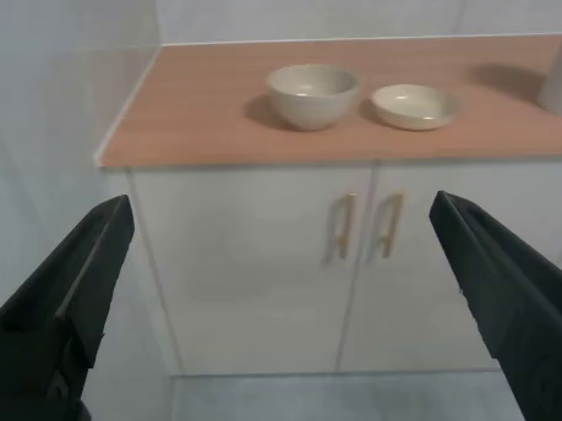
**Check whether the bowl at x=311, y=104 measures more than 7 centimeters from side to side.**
Yes

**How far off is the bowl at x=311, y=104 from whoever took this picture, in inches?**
About 22.4 inches

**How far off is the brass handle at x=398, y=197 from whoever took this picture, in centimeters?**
About 64.5 centimeters

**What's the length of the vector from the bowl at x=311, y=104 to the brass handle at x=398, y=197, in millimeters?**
About 212 millimeters

